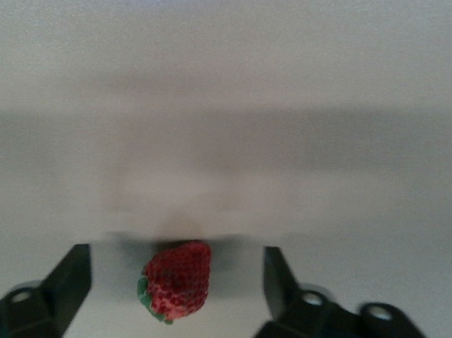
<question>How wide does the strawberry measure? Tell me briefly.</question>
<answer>To grasp the strawberry, the gripper must open about 0.036 meters.</answer>
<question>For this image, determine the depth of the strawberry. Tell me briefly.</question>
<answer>The strawberry is at a depth of 0.150 meters.</answer>
